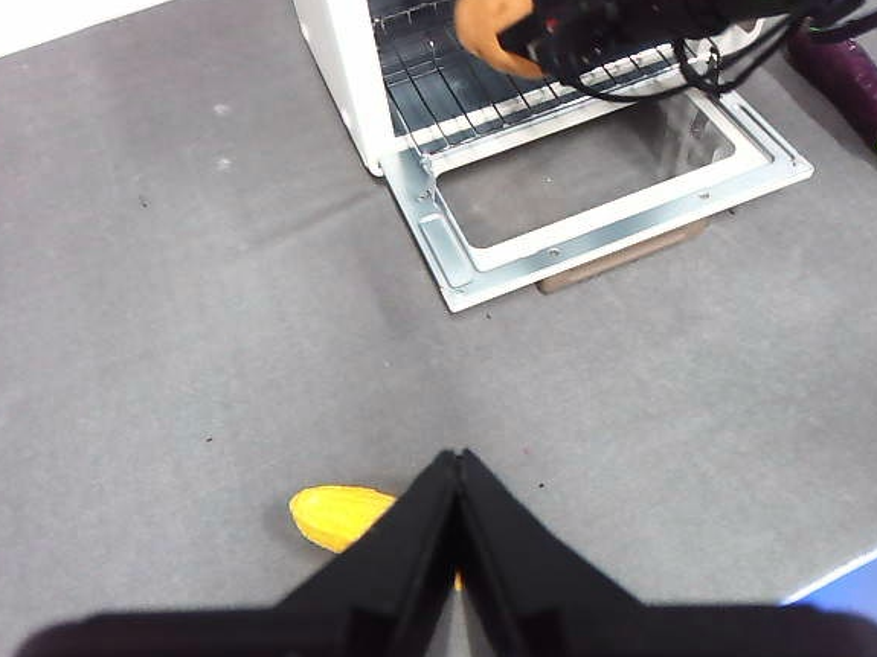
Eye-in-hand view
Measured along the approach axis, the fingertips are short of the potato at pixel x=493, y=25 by 0.426 metres.
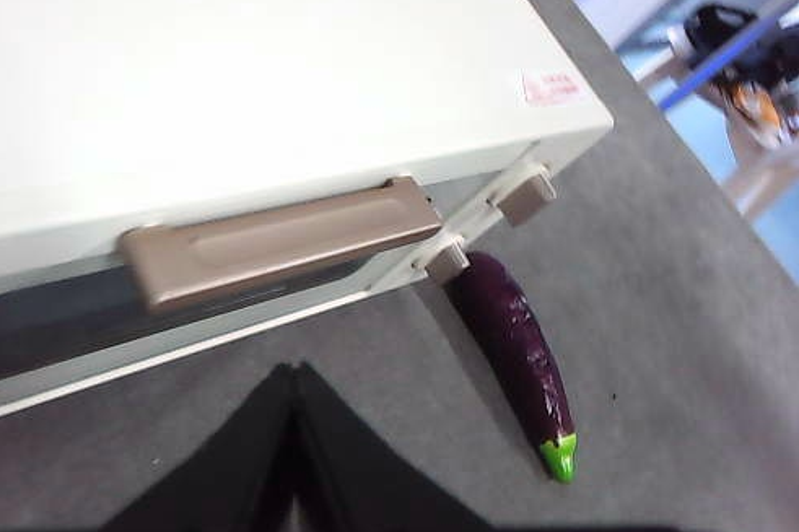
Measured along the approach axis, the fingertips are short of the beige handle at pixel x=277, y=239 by 0.137 metres.
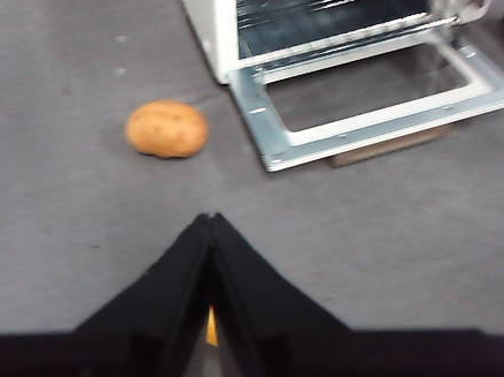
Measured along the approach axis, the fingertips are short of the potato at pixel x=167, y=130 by 0.425 metres.
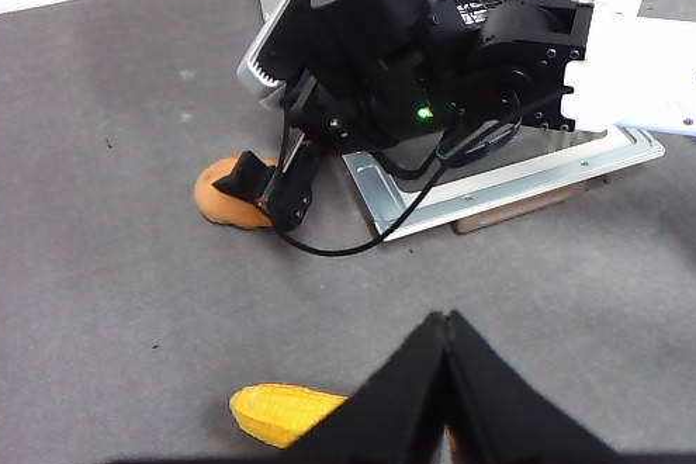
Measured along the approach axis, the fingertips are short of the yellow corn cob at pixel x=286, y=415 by 0.246 metres.
